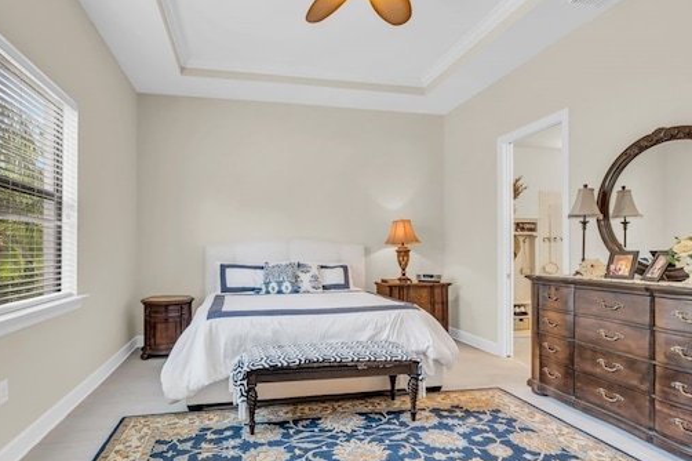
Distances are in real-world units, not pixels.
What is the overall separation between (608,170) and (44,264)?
3.99 metres

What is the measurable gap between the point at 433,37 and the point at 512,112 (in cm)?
110

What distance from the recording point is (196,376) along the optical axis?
8.68ft

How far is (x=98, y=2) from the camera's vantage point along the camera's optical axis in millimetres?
3019

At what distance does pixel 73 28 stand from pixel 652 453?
4.51 m

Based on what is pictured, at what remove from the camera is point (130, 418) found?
2.60 meters

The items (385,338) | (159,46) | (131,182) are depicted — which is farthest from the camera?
(131,182)

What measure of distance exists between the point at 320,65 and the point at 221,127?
4.56 feet

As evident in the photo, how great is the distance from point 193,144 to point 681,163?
14.7 feet

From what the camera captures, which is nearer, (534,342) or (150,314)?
(534,342)

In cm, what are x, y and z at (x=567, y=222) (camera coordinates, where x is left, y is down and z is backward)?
(-186, -6, -367)

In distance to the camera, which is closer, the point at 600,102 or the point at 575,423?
the point at 575,423

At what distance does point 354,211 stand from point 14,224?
371 centimetres

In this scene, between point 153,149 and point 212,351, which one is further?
point 153,149

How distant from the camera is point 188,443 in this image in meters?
2.29

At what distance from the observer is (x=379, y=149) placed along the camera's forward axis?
551 cm

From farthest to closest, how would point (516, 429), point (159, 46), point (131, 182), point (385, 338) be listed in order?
point (131, 182)
point (159, 46)
point (385, 338)
point (516, 429)

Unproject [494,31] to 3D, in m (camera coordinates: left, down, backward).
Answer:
(-1.26, -1.70, -3.76)

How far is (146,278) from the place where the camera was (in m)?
4.67

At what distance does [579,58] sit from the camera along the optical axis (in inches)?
142

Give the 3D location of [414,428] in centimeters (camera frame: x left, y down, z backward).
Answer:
(-42, 123, -257)

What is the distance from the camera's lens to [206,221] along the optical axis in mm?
4864

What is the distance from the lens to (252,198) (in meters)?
5.01
